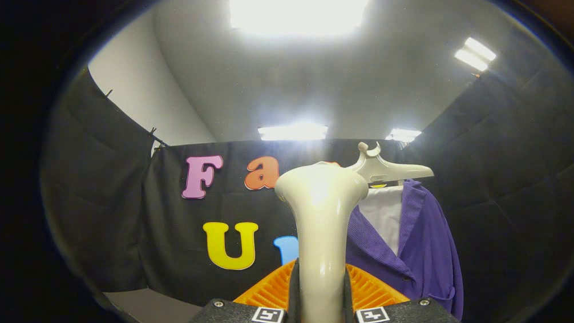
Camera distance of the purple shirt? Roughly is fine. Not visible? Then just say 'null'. about 0.3 m
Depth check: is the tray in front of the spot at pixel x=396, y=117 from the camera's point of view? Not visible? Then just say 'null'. null
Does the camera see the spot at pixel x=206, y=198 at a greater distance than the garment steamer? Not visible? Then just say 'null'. yes
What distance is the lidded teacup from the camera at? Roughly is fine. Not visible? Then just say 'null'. null
